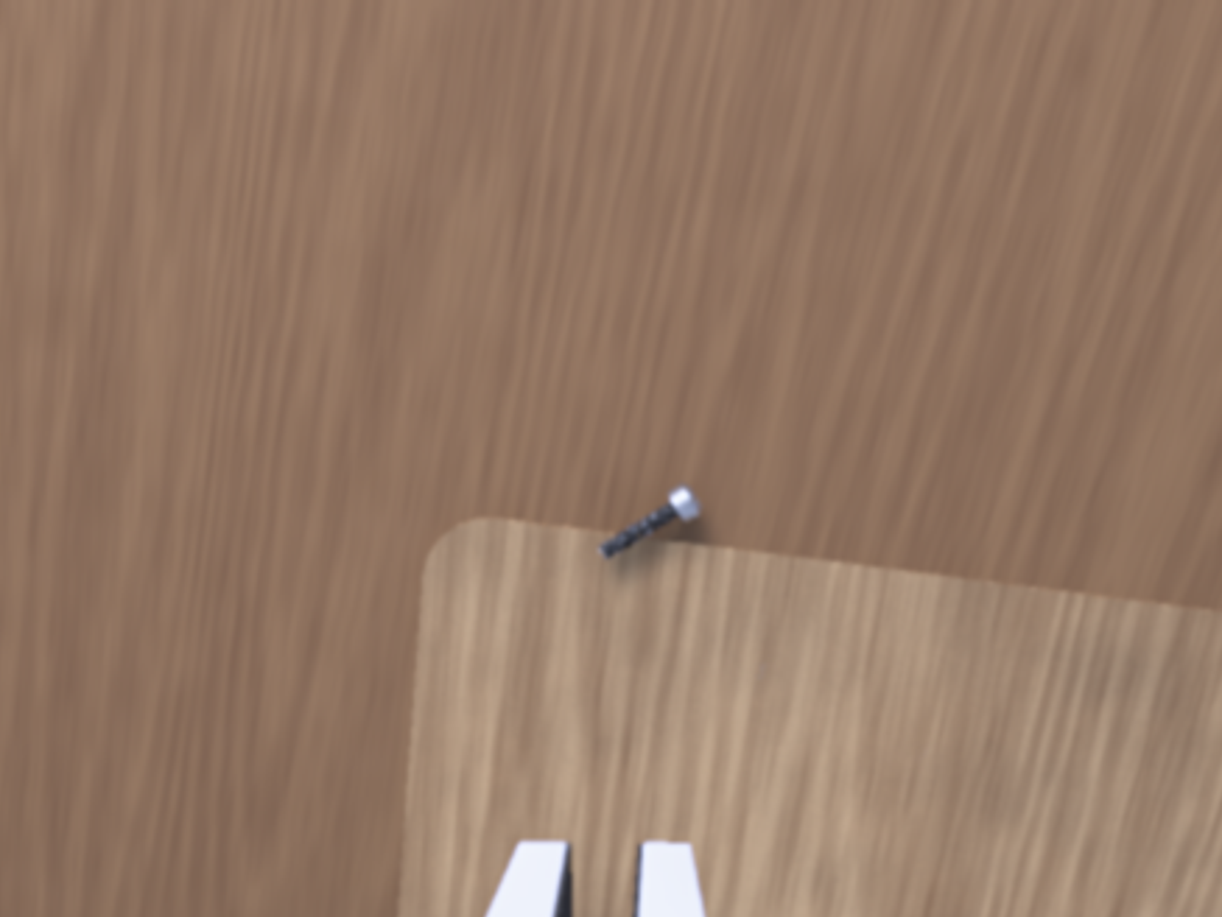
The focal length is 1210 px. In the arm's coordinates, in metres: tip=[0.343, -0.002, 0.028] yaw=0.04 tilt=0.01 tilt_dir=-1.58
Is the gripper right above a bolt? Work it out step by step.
Bolt: at (655, 521)
Going straight down, the gripper lands at: (636, 607)
Offset right in the image ≈ 0.004 m
Offset up in the image ≈ 0.021 m
Image right, in the arm's axes = (cos(yaw), sin(yaw)) = (cos(0.04), sin(0.04)) = (0.999, 0.040)
Image up, in the arm's axes = (-sin(yaw), cos(yaw)) = (-0.040, 0.999)
Move = offset right × image right + offset up × image up = 0.004 × (0.999, 0.040) + 0.021 × (-0.040, 0.999) = (0.003, 0.021) m
New position = tip + move = (0.343, -0.002) + (0.003, 0.021) = (0.346, 0.019) m
Distance to move = √(0.003² + 0.021²) = 0.021 m
Lined up (within 0.02 m)? 0.021 ≥ 0.02, so no
